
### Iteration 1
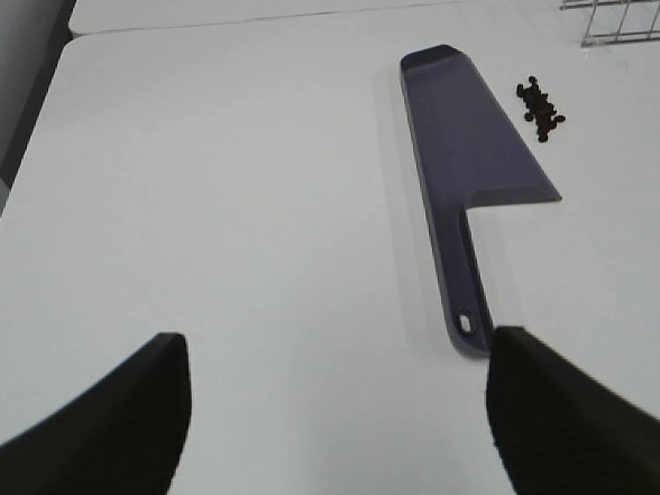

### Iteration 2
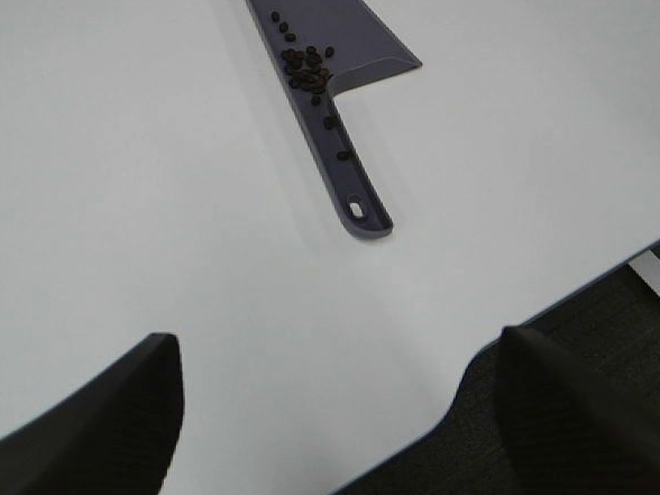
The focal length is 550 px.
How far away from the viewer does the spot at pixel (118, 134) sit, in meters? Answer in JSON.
{"result_m": 0.416}

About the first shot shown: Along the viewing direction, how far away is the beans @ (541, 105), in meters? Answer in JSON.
{"result_m": 0.515}

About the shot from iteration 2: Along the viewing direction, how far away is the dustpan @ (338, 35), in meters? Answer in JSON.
{"result_m": 0.449}

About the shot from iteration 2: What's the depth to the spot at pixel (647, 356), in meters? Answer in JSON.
{"result_m": 1.056}

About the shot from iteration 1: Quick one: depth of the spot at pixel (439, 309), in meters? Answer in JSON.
{"result_m": 0.406}

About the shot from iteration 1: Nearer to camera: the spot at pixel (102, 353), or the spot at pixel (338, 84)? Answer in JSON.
{"result": "spot at pixel (102, 353)"}

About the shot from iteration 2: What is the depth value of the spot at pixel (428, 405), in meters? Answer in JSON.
{"result_m": 0.330}

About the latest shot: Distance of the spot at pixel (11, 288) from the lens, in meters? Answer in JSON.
{"result_m": 0.370}

